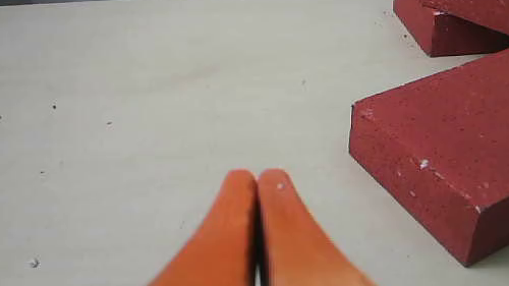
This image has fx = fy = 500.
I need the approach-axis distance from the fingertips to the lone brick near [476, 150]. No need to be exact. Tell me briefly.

Something like 18cm.

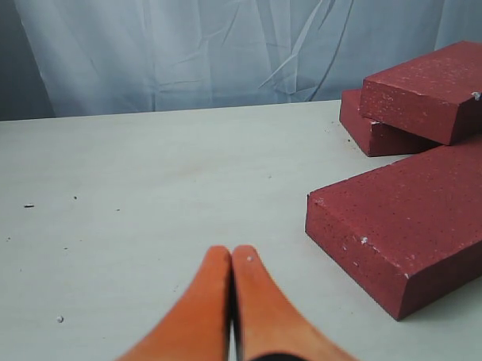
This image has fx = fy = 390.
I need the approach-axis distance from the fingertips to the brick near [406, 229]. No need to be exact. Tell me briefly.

Something like 18cm.

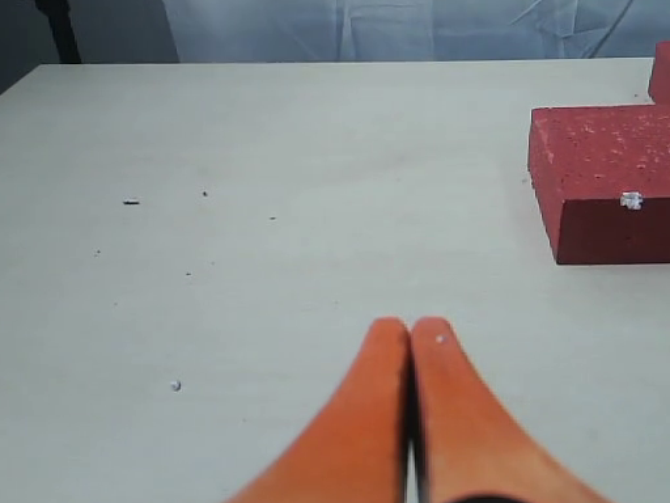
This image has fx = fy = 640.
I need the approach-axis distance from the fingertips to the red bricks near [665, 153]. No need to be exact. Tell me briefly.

Something like 29cm.

